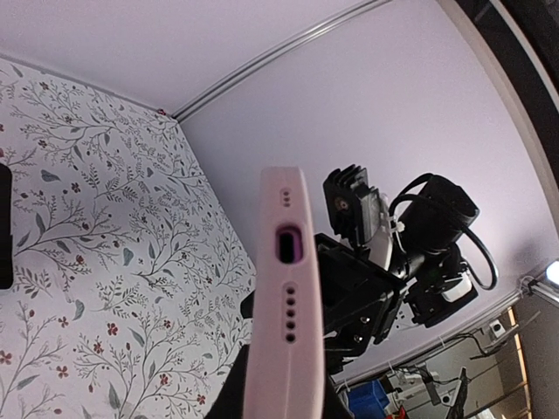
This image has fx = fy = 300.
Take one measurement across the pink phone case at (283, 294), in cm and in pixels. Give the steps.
True span ≈ 1.4 cm
Edge pixels: (255, 292), (320, 297)
Span in pixels = √((320 − 255)² + (297 − 292)²) = 65 px
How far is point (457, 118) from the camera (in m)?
0.744
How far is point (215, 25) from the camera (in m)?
0.578
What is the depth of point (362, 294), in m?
0.201
